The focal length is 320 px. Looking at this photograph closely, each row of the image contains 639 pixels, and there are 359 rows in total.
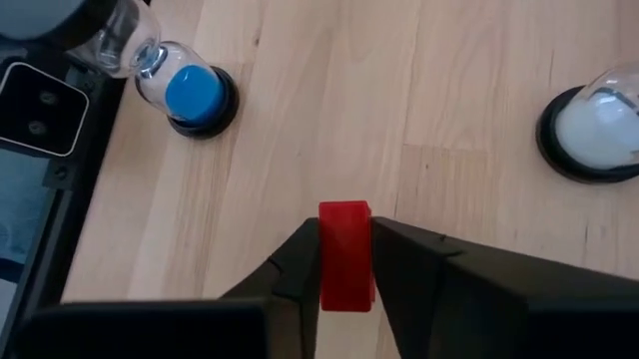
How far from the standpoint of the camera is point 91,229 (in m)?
0.201

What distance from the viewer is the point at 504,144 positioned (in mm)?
157

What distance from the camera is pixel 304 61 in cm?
19.2

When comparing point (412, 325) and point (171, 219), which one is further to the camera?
point (171, 219)

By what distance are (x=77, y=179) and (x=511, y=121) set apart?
0.826 ft

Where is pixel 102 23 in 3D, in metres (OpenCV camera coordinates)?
(-0.073, -0.052, 0.108)

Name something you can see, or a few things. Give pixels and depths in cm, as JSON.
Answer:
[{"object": "red digital timer", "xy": [346, 253], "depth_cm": 9.9}]

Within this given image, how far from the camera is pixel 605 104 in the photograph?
133mm

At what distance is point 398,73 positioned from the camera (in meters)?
0.177

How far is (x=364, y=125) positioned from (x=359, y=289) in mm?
100

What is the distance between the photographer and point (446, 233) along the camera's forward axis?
0.154m

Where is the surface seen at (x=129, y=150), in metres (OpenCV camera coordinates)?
(-0.121, -0.018, 0.207)

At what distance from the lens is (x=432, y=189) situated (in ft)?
0.526

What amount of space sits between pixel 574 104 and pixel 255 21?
18.0 cm

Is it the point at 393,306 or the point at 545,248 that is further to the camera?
the point at 545,248

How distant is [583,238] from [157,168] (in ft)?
0.741

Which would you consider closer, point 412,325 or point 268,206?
point 412,325

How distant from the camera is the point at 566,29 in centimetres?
16.2
